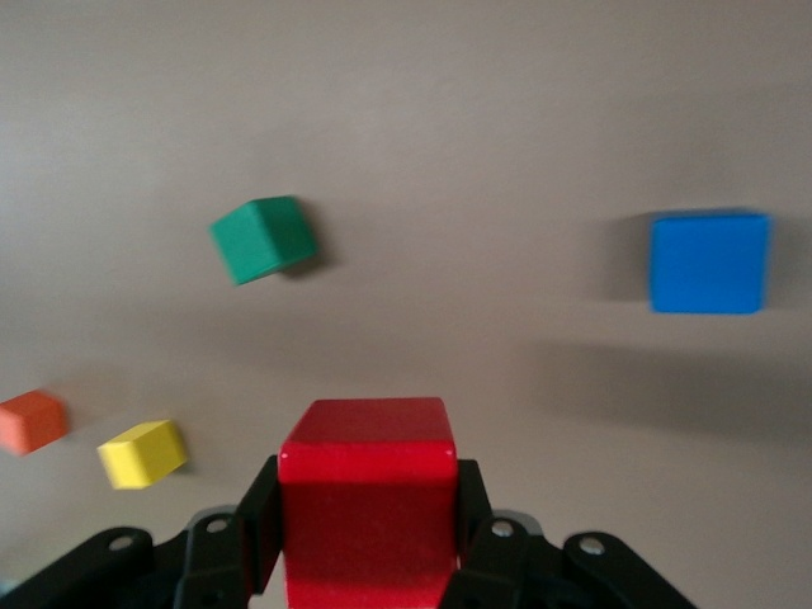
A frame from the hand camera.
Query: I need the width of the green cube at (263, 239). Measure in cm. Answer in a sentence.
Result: The true width of the green cube at (263, 239) is 7 cm.
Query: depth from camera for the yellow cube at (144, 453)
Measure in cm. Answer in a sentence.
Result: The distance between the lens and the yellow cube at (144, 453) is 49 cm.
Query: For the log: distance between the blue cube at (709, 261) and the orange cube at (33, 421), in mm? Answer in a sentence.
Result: In the real scene, the blue cube at (709, 261) and the orange cube at (33, 421) are separated by 684 mm, point to point.
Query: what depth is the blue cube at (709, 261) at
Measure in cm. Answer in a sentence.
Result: From the viewpoint of this photo, the blue cube at (709, 261) is 24 cm away.
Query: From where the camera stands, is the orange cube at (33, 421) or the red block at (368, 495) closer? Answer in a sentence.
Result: Between the orange cube at (33, 421) and the red block at (368, 495), the lens is nearest to the red block.
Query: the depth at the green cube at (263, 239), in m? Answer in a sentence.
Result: The range from the camera to the green cube at (263, 239) is 0.35 m.
